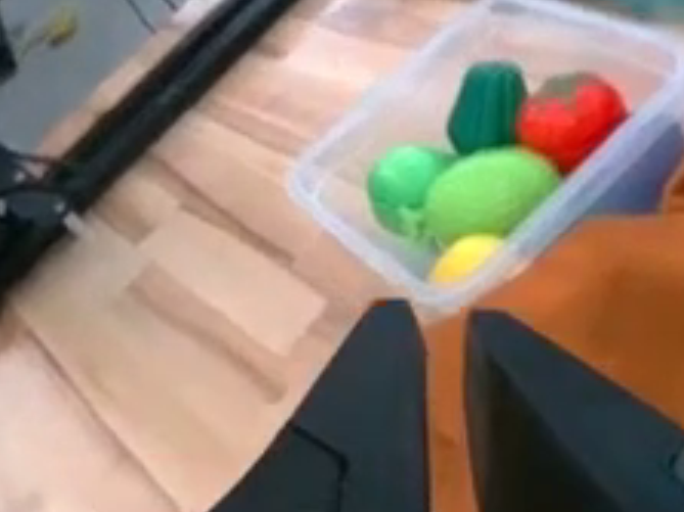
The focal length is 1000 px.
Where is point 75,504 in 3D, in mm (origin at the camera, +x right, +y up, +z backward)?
(-150, -138, -567)

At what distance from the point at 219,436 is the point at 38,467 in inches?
5.50

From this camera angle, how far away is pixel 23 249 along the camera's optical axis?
77.0 centimetres

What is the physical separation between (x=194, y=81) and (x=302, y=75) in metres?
0.11

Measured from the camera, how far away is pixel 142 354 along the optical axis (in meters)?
0.63

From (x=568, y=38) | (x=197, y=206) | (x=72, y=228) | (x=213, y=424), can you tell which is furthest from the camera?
(x=72, y=228)

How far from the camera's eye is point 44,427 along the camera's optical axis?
2.069ft

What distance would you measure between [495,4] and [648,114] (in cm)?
15.5

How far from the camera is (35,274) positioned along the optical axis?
771 millimetres

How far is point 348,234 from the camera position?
47.8cm

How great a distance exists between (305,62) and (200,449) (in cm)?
34.3

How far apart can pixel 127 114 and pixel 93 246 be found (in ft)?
0.45

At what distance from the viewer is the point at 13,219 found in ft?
2.56

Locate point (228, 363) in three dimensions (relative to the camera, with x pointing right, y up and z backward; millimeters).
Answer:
(-65, -60, -575)

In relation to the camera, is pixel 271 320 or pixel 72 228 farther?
pixel 72 228

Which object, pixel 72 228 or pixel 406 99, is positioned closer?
pixel 406 99

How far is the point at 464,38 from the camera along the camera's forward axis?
55.3 cm

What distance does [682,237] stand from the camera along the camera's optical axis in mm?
393

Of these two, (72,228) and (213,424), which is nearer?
(213,424)

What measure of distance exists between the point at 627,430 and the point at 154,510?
0.48 meters

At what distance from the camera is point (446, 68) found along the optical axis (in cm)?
55.7

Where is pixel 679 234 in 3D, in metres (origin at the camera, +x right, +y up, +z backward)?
(0.133, 0.009, -0.395)

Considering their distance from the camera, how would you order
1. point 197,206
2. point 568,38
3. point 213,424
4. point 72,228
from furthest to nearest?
point 72,228, point 197,206, point 213,424, point 568,38
